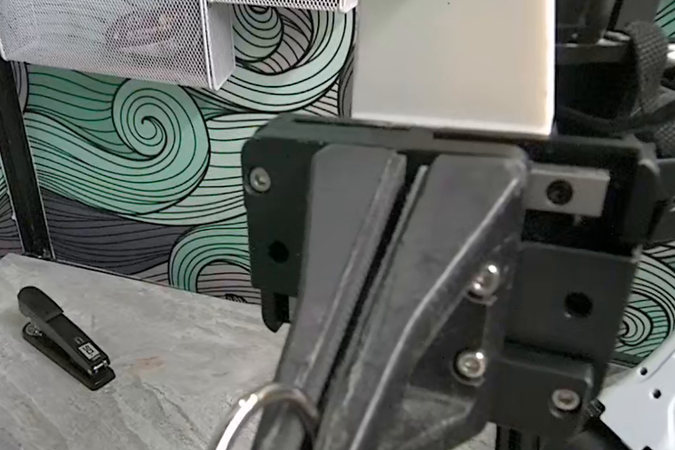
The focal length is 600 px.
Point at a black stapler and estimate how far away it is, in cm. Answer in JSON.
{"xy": [67, 345], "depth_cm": 66.8}
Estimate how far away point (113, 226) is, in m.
0.891
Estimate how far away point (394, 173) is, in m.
0.131
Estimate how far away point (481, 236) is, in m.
0.121
